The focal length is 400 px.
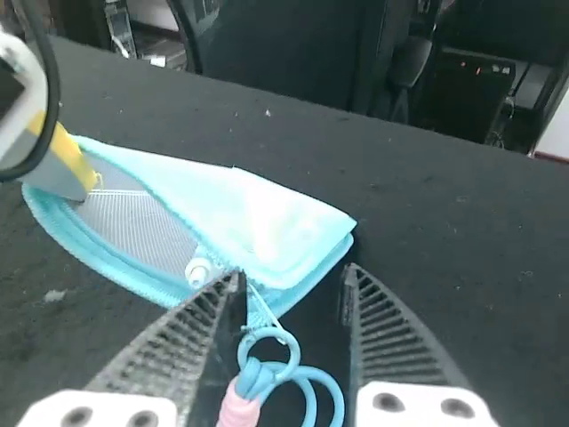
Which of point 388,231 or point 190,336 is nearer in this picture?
point 190,336

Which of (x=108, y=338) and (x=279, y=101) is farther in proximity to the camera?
(x=279, y=101)

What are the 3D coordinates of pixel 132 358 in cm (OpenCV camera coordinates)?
(-3.2, 3.3, 8.9)

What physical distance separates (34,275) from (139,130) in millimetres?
182

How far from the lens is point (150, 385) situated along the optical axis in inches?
3.25

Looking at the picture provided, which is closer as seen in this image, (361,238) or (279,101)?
(361,238)

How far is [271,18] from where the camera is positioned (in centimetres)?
65.5

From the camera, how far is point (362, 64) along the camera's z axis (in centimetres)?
64.9

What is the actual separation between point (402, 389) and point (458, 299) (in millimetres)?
216

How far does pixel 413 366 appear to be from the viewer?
0.088 m

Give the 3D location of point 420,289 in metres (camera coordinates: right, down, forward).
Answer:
(0.096, 0.054, 0.276)

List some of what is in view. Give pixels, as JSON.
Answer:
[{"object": "pull cord", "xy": [268, 360]}]

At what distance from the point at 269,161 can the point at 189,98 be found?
149 mm

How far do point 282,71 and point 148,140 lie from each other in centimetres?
38.5

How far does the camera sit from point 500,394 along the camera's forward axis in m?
0.228

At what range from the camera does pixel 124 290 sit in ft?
0.907

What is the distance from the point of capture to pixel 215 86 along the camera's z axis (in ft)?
1.570

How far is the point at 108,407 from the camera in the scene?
74 millimetres
